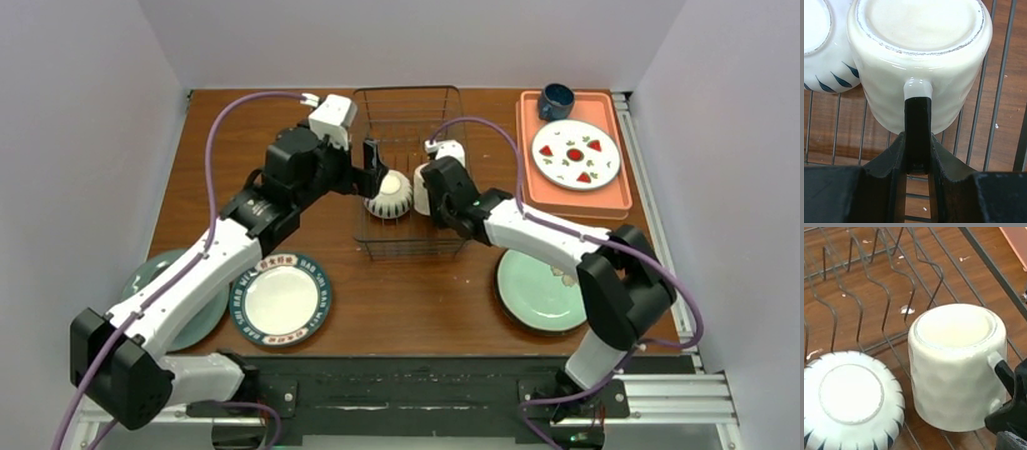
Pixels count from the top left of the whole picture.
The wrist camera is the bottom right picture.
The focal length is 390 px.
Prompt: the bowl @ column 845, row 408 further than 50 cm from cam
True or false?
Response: false

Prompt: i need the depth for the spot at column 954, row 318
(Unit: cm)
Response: 34.2

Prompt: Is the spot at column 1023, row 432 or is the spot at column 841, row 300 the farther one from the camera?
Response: spot at column 841, row 300

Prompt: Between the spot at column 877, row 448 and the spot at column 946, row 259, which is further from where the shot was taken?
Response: spot at column 946, row 259

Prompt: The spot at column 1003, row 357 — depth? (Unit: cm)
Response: 33.2

